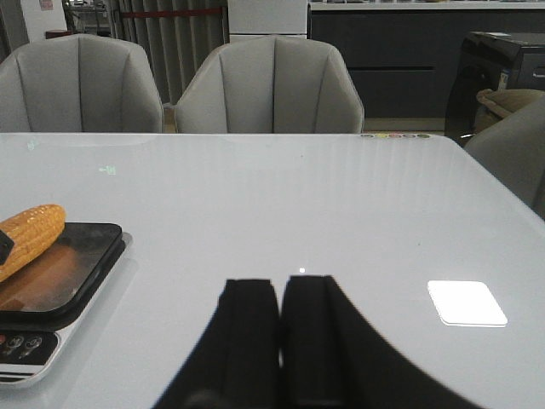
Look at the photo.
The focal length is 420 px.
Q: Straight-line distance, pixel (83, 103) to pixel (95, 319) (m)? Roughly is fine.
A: 0.95 meters.
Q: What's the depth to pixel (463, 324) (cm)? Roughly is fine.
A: 37 centimeters.
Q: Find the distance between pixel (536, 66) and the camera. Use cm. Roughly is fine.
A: 159 centimeters.
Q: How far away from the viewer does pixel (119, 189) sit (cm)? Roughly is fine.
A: 64 centimeters.
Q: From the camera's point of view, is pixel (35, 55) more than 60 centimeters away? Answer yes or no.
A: Yes.
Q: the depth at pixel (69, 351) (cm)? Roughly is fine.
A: 34 centimeters.
